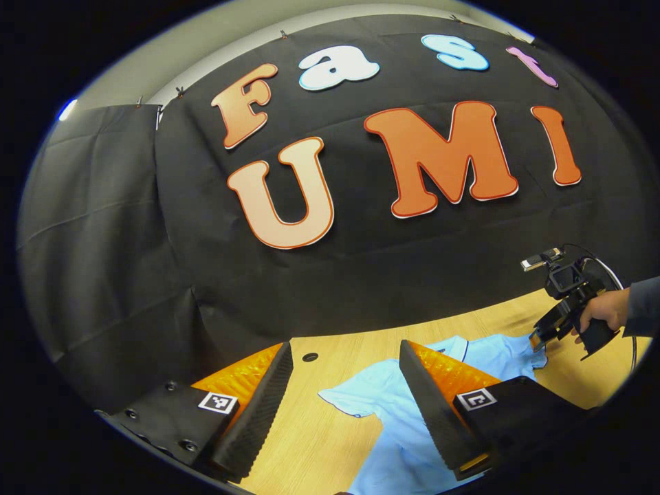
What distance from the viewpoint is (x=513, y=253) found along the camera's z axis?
50.2 centimetres

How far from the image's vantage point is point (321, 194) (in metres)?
0.596

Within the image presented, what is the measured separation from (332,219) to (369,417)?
0.567 metres

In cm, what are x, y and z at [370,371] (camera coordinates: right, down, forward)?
(10.1, 36.3, 47.6)

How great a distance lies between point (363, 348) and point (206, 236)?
674 millimetres

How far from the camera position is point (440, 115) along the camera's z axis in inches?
17.53

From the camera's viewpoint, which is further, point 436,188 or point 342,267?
point 342,267

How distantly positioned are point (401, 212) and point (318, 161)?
0.278 m

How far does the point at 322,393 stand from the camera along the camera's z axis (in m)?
0.426

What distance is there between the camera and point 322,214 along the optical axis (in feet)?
2.001

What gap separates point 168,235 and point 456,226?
0.999m

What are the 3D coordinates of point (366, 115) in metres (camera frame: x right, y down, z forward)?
(0.094, -0.421, 0.505)

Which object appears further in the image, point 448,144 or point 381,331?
point 381,331

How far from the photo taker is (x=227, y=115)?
0.601 m

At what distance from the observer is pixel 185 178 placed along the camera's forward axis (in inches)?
26.71

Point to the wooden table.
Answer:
(317,447)

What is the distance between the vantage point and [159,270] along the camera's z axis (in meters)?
0.609
